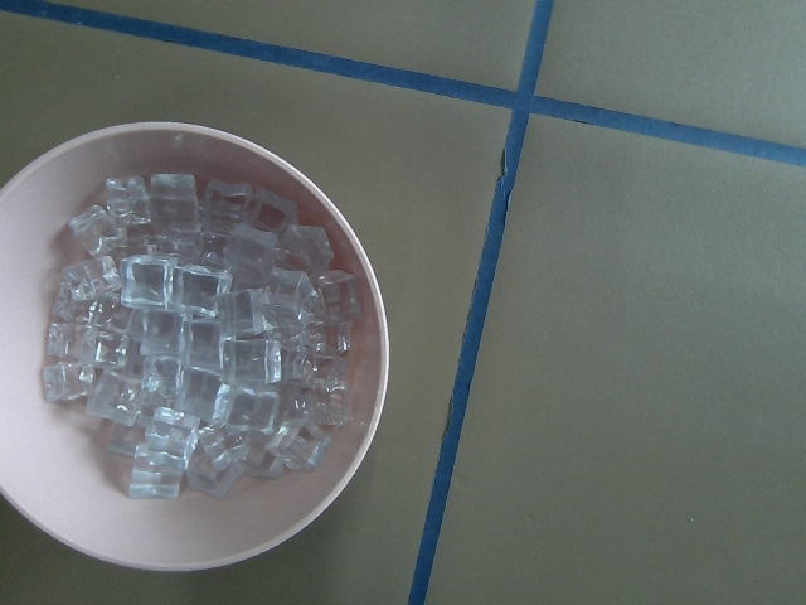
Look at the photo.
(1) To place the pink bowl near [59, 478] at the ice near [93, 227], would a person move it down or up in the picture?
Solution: up
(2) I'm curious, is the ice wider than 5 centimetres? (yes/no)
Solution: no
